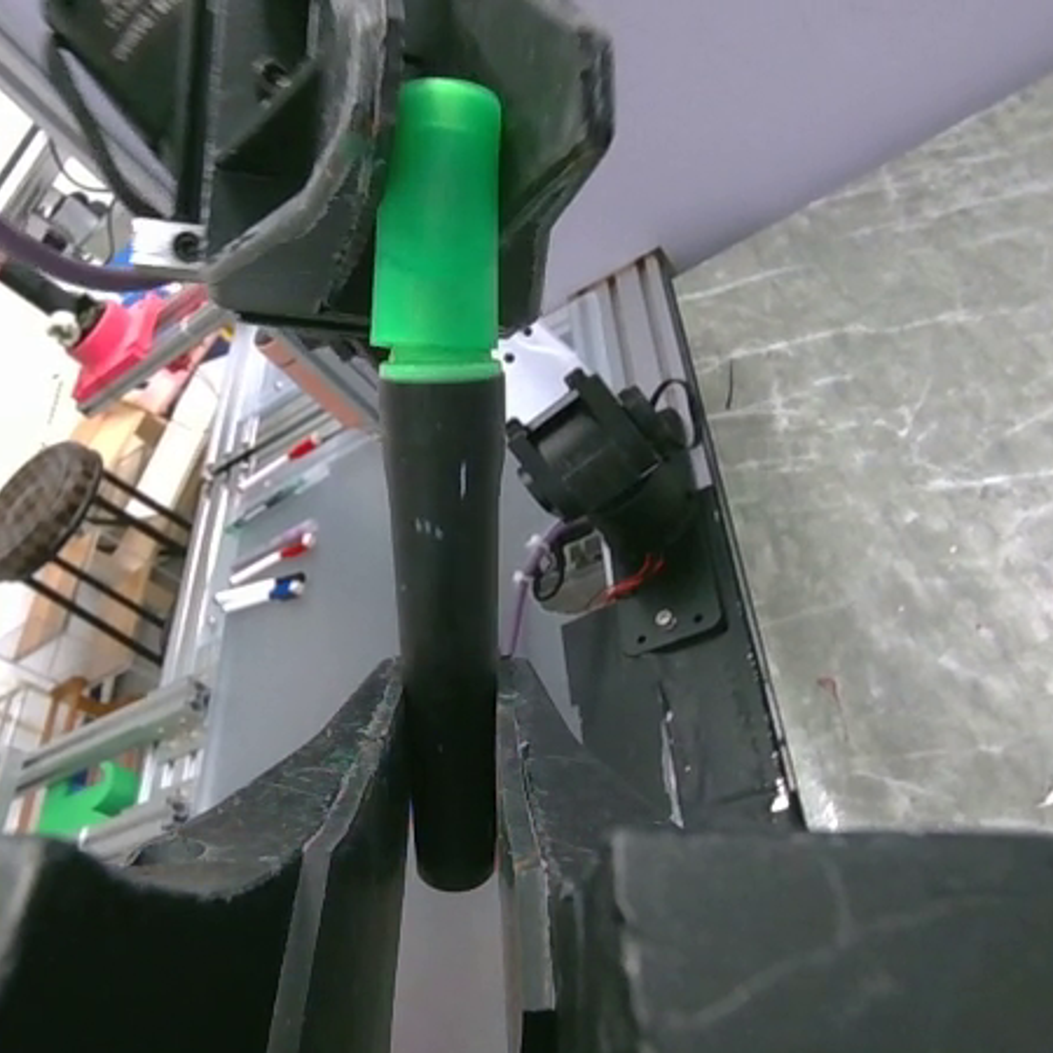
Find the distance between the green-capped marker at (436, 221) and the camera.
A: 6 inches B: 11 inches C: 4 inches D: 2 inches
C
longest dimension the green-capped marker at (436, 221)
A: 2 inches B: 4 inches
B
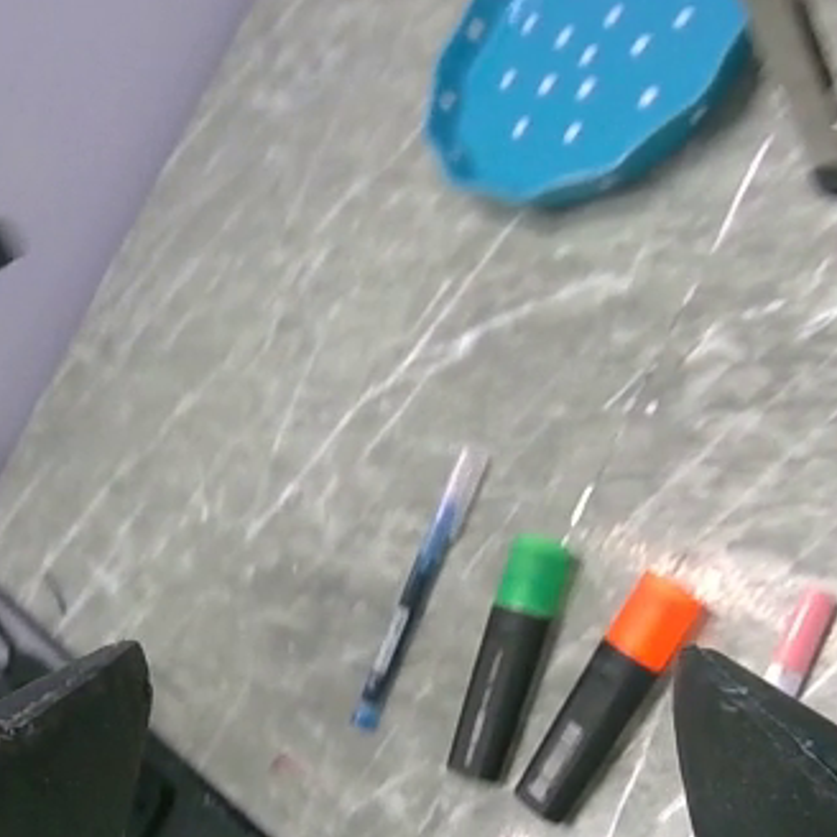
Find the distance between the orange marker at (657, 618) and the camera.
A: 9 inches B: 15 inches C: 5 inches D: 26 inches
B
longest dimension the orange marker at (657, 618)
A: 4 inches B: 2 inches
A
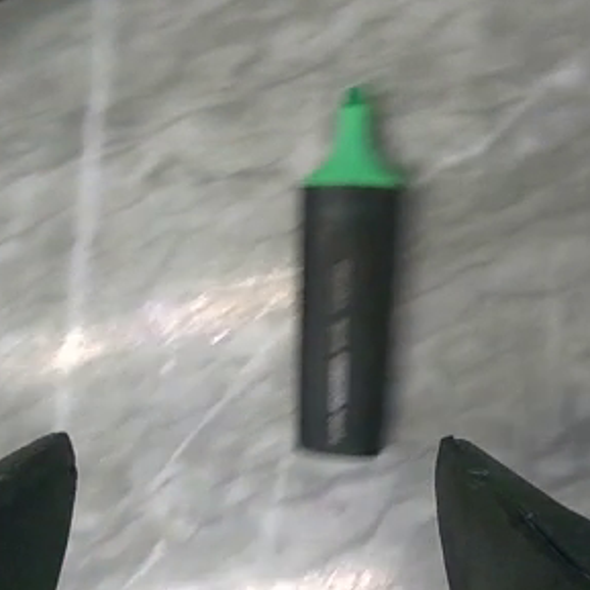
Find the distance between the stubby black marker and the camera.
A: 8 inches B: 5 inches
A
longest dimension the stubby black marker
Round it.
4 inches
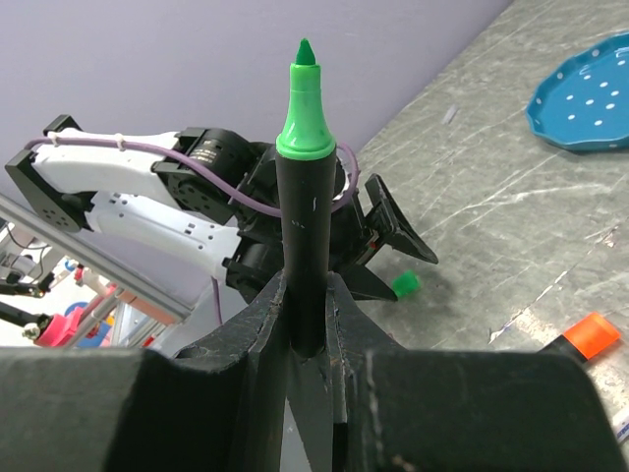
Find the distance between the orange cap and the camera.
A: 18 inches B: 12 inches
B
